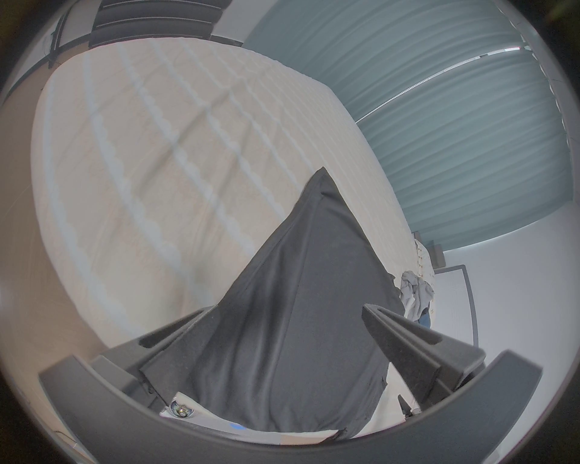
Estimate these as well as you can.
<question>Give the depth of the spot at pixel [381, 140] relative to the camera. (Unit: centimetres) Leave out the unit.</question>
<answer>118</answer>
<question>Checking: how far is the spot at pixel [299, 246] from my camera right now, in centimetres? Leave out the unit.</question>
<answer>23</answer>
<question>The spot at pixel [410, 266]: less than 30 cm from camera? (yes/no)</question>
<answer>No</answer>
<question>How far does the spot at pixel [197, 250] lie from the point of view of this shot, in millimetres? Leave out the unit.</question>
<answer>146</answer>
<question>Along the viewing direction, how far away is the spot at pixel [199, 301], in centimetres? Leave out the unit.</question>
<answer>13</answer>
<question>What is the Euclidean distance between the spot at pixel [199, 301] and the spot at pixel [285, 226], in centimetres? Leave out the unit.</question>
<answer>15</answer>
